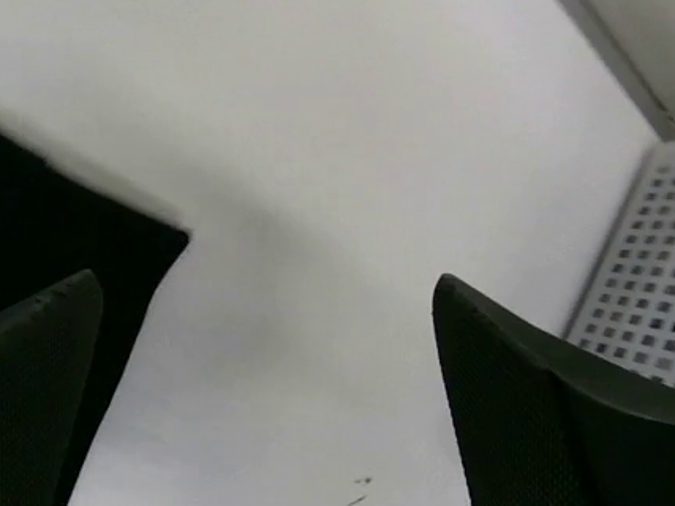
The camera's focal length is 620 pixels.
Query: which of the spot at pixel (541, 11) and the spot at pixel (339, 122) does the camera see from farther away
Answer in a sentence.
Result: The spot at pixel (541, 11), it's more distant.
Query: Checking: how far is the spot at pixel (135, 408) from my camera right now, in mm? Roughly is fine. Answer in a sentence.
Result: It's about 254 millimetres away.
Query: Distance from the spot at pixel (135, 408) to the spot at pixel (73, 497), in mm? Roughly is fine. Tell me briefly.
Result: 41 millimetres
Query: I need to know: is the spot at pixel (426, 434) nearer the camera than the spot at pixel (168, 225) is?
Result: no
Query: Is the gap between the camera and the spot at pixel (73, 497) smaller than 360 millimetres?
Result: yes
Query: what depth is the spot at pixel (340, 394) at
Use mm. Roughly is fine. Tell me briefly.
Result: Close to 315 millimetres.
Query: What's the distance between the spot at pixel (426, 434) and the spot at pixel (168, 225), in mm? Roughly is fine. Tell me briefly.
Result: Roughly 195 millimetres.
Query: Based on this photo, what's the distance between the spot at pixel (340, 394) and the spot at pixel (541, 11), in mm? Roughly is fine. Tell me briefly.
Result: Somewhere around 236 millimetres.
